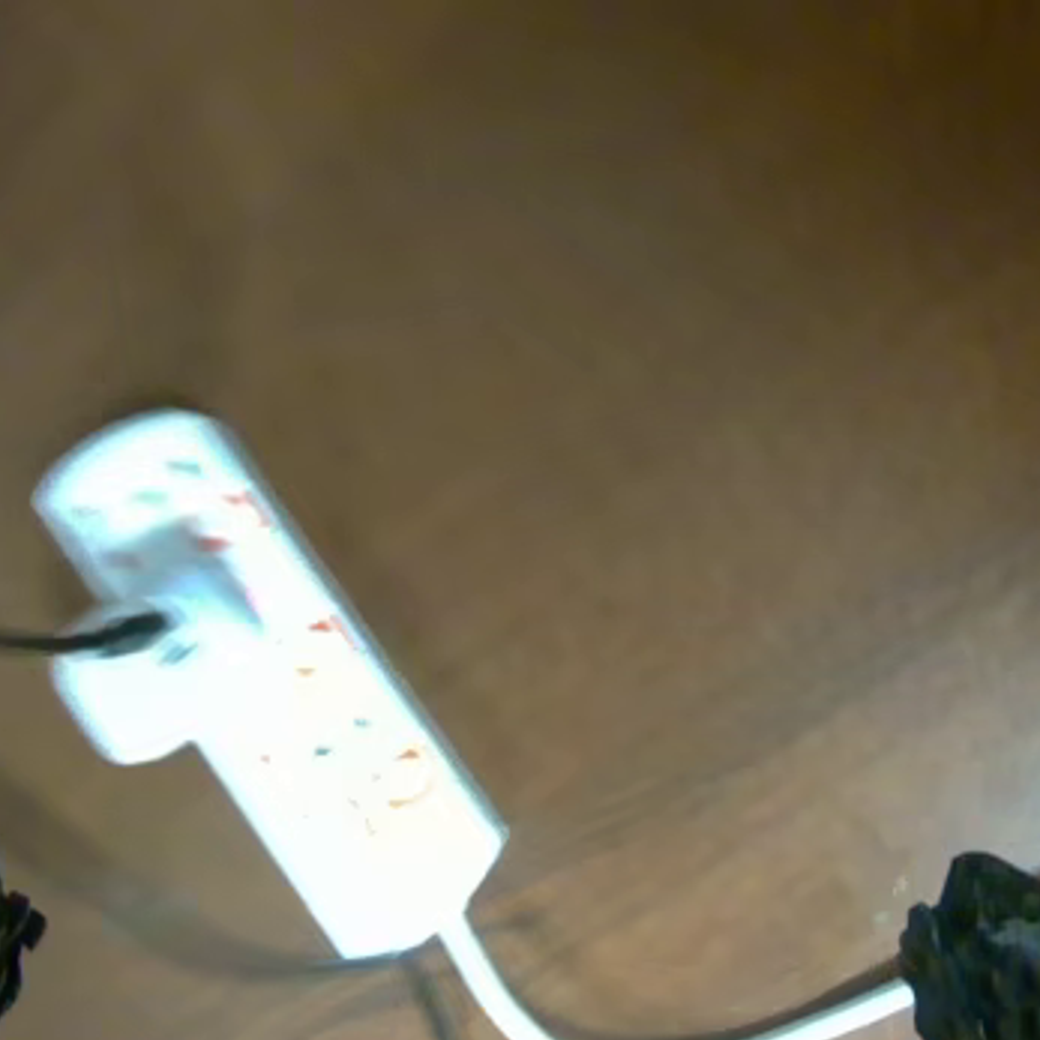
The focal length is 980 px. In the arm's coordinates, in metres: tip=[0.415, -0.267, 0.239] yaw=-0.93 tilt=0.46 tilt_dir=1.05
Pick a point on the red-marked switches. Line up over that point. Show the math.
Red-marked switches: pixel (382, 771)
Going straight down, the gripper lands at: (620, 633)
Gap right in the picture ≈ -0.078 m
Gap up in the picture ≈ -0.046 m
Picture right, in the arm's axes = (cos(yaw), sin(yaw)) = (cos(-0.93), sin(-0.93)) = (0.598, -0.802)
Picture up, in the arm's axes = (-sin(yaw), cos(yaw)) = (0.802, 0.598)
Move = gap right * picture right + gap up * picture up = -0.078 * (0.598, -0.802) + (-0.046) * (0.802, 0.598) = (-0.084, 0.035) m
Goal = tip + move = (0.415, -0.267) + (-0.084, 0.035) = (0.331, -0.232) m
Distance to move = sqrt((-0.084)^2 + 0.035^2) = 0.091 m
Lined up to begin with (within 0.02 m)? 0.091 >= 0.02, so no
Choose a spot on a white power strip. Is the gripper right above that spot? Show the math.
White power strip: pixel (277, 720)
Going straight down, the gripper lands at: (620, 633)
Gap right in the picture ≈ -0.116 m
Gap up in the picture ≈ -0.031 m
Picture right, in the arm's axes = (cos(yaw), sin(yaw)) = (cos(-0.93), sin(-0.93)) = (0.598, -0.802)
Picture up, in the arm's axes = (-sin(yaw), cos(yaw)) = (0.802, 0.598)
Move = gap right * picture right + gap up * picture up = -0.116 * (0.598, -0.802) + (-0.031) * (0.802, 0.598) = (-0.094, 0.074) m
Goal = tip + move = (0.415, -0.267) + (-0.094, 0.074) = (0.321, -0.193) m
Distance to move = sqrt((-0.094)^2 + 0.074^2) = 0.120 m
Lined up (within 0.02 m)? 0.120 >= 0.02, so no
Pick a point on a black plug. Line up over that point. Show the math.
Black plug: pixel (142, 627)
Going straight down, the gripper lands at: (620, 633)
Gap right in the picture ≈ -0.148 m
Gap up in the picture ≈ 0.003 m
Picture right, in the arm's axes = (cos(yaw), sin(yaw)) = (cos(-0.93), sin(-0.93)) = (0.598, -0.802)
Picture up, in the arm's axes = (-sin(yaw), cos(yaw)) = (0.802, 0.598)
Move = gap right * picture right + gap up * picture up = -0.148 * (0.598, -0.802) + 0.003 * (0.802, 0.598) = (-0.086, 0.120) m
Goal = tip + move = (0.415, -0.267) + (-0.086, 0.120) = (0.329, -0.147) m
Distance to move = sqrt((-0.086)^2 + 0.120^2) = 0.148 m
Lined up to begin with (within 0.02 m)? 0.148 >= 0.02, so no
